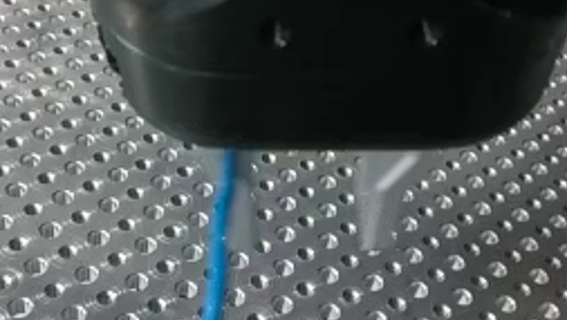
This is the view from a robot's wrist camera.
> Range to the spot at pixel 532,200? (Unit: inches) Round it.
~14 in
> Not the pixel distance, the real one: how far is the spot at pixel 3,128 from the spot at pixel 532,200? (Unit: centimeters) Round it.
~27 cm
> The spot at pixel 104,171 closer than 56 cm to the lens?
yes
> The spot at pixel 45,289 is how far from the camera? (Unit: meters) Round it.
~0.26 m
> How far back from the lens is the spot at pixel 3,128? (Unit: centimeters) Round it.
~33 cm
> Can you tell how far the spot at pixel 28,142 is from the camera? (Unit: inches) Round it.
~13 in
